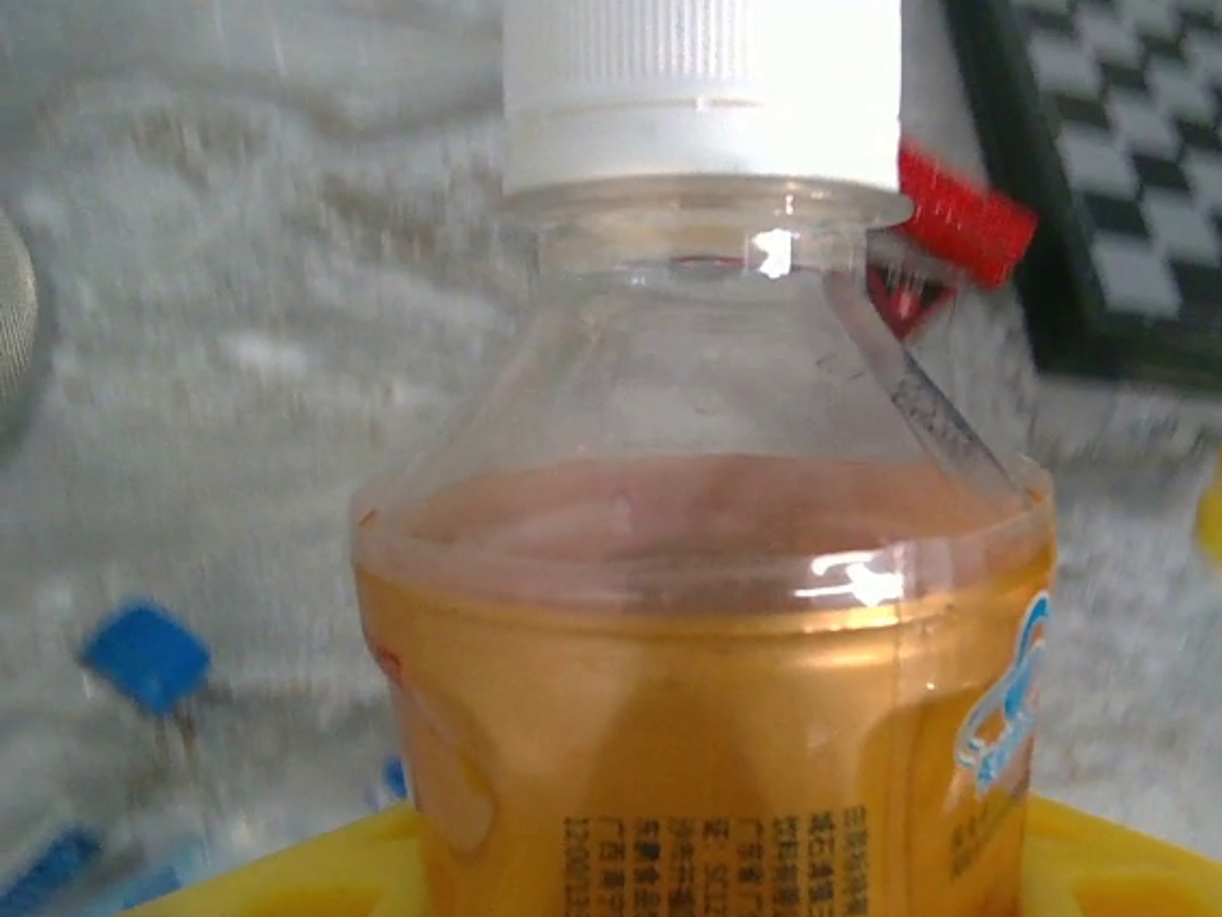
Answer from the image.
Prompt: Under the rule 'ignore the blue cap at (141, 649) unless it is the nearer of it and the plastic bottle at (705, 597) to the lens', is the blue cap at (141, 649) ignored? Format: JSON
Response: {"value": "yes"}

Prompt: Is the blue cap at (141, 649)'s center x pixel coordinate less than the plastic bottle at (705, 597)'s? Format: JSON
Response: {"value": "yes"}

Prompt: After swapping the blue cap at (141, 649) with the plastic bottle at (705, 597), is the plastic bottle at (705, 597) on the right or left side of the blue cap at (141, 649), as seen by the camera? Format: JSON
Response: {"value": "left"}

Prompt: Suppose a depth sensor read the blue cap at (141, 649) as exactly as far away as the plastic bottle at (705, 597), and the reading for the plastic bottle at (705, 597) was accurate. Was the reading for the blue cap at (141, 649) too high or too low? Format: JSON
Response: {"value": "too low"}

